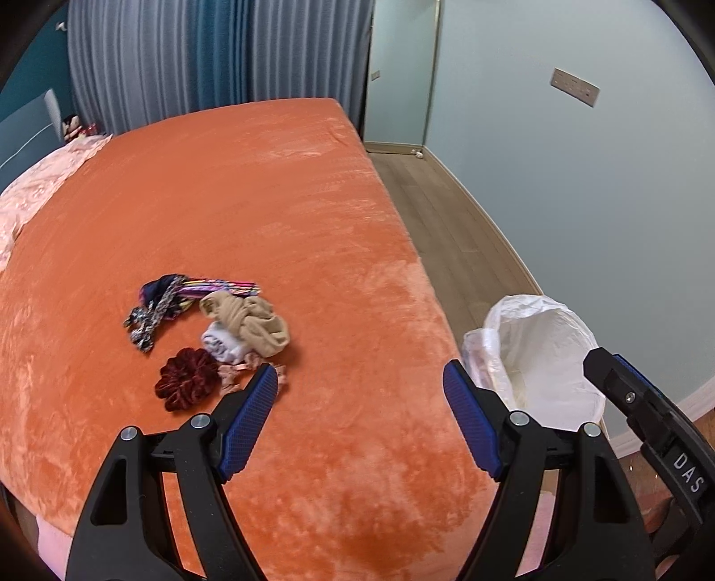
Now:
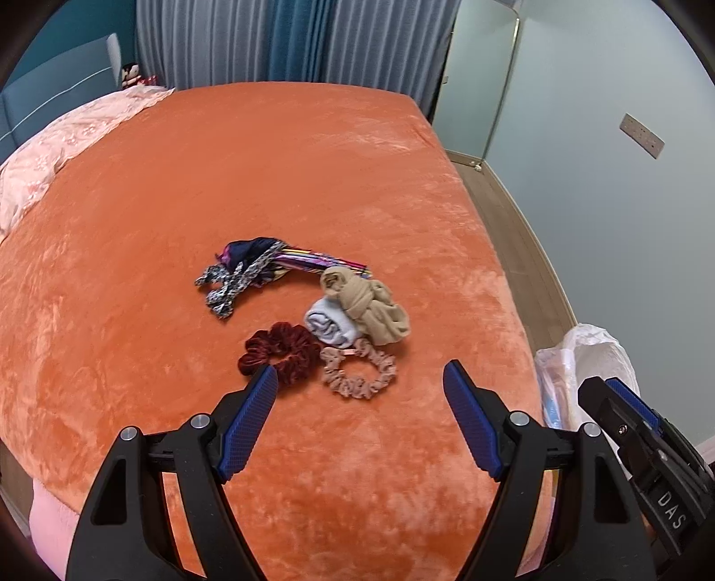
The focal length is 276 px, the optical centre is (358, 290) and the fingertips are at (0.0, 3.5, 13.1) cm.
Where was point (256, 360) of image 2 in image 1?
[166, 384]
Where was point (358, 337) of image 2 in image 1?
[246, 352]
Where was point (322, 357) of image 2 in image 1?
[220, 374]
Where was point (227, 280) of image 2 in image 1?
[143, 319]
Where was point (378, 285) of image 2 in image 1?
[252, 301]
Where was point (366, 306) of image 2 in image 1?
[240, 323]
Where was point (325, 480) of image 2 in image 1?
[234, 486]
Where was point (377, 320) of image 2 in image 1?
[253, 334]
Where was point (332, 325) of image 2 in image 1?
[220, 344]
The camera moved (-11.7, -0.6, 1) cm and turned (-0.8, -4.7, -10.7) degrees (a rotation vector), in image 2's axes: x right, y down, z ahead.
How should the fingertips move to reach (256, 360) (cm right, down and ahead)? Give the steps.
In image 1: (166, 384)
Lens distortion: too large to triangulate
Depth ≈ 26.1 cm
Right of the camera ≈ -10.4 cm
Down from the camera ≈ 7.1 cm
From the fingertips = (right, down, depth) - fingertips = (-10.4, 7.1, 26.1) - (0.0, 3.5, 13.1) = (-10.4, 3.6, 13.0) cm
Between the fingers? no
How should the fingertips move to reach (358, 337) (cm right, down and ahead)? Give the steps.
In image 1: (246, 352)
Lens distortion: too large to triangulate
Depth ≈ 29.6 cm
Right of the camera ≈ 0.0 cm
Down from the camera ≈ 5.2 cm
From the fingertips = (right, down, depth) - fingertips = (0.0, 5.2, 29.6) - (0.0, 3.5, 13.1) = (0.0, 1.7, 16.5) cm
Between the fingers? no
